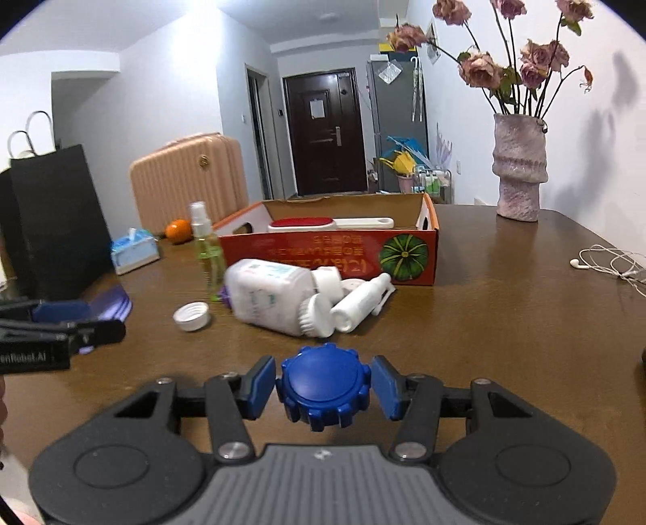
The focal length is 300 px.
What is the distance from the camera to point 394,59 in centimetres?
232.3

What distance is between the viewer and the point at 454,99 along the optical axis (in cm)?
150.4

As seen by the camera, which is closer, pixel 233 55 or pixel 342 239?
pixel 342 239

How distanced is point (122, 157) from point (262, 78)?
2.148 metres

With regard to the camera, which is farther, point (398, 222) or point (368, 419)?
point (398, 222)

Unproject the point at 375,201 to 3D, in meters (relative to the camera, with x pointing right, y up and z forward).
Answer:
(0.092, 0.161, 0.520)

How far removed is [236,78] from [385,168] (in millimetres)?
1952

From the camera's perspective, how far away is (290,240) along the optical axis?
0.356 m

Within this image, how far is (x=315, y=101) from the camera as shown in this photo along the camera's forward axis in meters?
4.058

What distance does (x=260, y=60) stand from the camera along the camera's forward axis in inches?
124.08

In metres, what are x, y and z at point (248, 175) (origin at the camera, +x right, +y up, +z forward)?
(-0.851, 1.291, 3.124)

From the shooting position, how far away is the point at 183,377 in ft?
0.807

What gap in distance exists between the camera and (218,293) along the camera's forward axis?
35.7 cm

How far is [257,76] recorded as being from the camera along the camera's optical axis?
3.191 m

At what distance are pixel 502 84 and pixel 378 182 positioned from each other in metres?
2.825

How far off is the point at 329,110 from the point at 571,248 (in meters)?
4.630

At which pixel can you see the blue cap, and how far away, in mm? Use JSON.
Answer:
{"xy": [324, 385], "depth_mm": 123}

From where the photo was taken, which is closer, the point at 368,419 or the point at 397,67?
the point at 368,419
